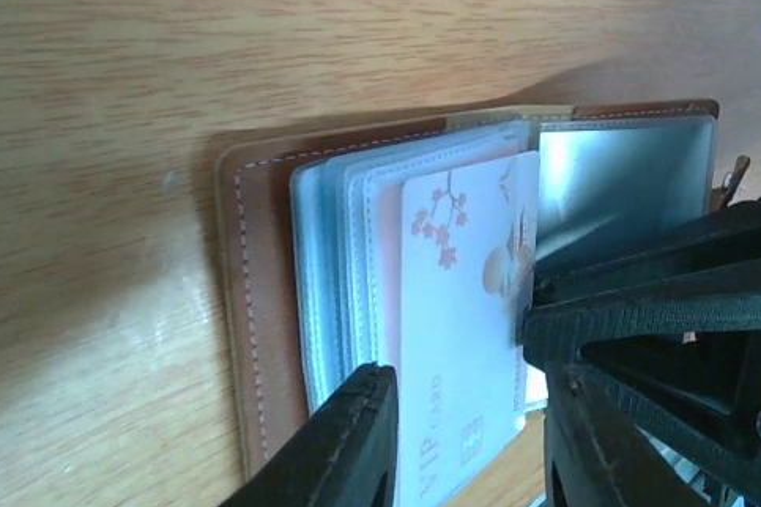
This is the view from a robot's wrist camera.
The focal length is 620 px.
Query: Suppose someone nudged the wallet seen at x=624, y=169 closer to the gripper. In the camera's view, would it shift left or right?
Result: left
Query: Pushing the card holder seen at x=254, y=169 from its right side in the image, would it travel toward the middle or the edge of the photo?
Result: the edge
